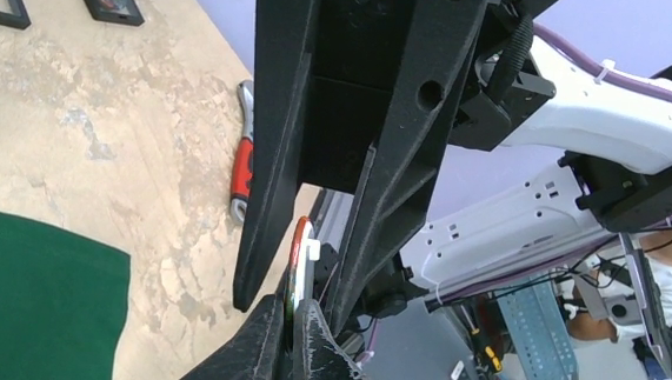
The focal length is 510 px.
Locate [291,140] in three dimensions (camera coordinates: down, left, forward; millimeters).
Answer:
(-16, 15, 170)

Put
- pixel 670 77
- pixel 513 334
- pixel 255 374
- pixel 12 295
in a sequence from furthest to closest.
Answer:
pixel 513 334 > pixel 670 77 > pixel 12 295 > pixel 255 374

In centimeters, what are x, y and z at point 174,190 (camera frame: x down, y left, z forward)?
(0.0, 17.1, 53.2)

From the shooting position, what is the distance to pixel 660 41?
693mm

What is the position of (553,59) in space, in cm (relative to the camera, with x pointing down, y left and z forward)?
(-8.6, -14.4, 34.7)

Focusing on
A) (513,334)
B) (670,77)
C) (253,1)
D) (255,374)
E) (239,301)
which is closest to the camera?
(255,374)

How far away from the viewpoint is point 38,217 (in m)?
0.39

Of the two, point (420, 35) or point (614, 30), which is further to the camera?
point (614, 30)

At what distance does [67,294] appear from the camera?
376 millimetres

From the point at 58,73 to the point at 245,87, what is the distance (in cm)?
29.1

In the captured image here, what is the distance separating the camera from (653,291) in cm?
74.9

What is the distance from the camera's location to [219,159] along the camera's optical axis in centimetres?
62.4

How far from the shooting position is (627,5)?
2.235 feet

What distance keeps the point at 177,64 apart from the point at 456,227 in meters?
0.39

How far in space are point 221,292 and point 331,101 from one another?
382 mm

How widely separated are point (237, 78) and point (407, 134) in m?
0.62

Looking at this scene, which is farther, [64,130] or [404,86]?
[64,130]

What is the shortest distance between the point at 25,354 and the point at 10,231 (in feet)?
0.30

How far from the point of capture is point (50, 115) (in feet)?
1.45

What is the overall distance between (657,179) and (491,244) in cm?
15.8

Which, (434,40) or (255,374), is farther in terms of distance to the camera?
(434,40)

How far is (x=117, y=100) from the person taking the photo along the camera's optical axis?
519mm

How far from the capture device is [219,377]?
0.08 m
